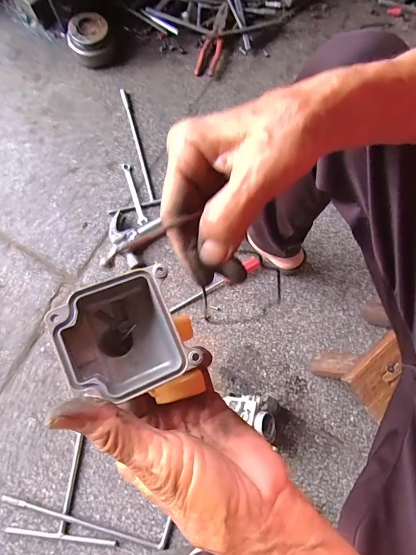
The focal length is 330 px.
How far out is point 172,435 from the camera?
0.554ft

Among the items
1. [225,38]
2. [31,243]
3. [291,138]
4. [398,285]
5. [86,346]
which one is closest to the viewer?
[291,138]

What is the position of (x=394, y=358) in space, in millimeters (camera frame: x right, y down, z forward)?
(266, 116, 479)

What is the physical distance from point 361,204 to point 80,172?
0.617 metres

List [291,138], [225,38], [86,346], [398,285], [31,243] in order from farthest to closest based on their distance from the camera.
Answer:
[225,38], [31,243], [398,285], [86,346], [291,138]

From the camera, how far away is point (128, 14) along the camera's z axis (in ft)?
2.652

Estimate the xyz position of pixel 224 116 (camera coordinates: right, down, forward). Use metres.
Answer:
(0.009, -0.084, 0.174)

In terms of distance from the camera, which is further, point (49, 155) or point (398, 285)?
point (49, 155)

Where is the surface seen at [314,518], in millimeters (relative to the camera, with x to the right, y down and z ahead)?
(58, 132, 182)

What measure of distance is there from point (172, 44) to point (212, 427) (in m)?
0.909

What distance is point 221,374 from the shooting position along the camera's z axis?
0.646 m

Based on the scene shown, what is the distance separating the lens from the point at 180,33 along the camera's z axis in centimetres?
81.4

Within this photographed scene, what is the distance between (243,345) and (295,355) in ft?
0.344

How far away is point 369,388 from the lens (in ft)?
1.551

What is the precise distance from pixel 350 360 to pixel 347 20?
0.850 meters

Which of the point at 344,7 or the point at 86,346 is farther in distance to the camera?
the point at 344,7

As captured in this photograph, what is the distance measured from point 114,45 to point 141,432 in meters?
0.894

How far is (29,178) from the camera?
739 mm

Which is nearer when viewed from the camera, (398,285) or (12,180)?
(398,285)

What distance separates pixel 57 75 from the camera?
79.5cm

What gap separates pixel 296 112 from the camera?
0.530 feet

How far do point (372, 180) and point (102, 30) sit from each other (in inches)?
30.77

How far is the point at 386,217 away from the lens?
32.9 cm
